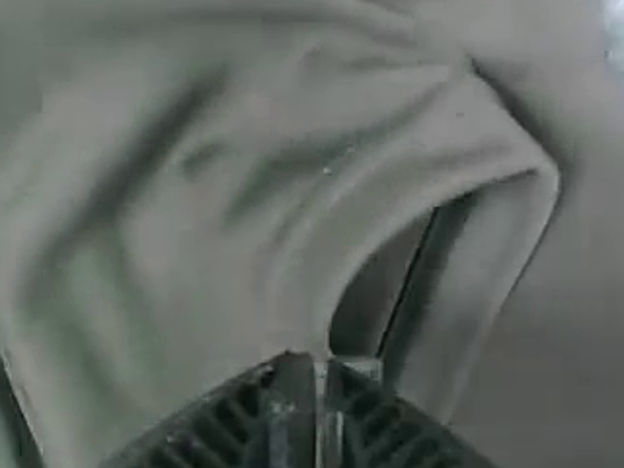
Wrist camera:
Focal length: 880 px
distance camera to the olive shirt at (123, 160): 148 mm.
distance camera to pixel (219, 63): 146 mm.
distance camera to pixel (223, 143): 149 mm.
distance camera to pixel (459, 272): 157 mm.
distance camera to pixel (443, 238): 155 mm.
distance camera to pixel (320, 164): 150 mm.
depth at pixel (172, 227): 153 mm.
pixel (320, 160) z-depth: 150 mm.
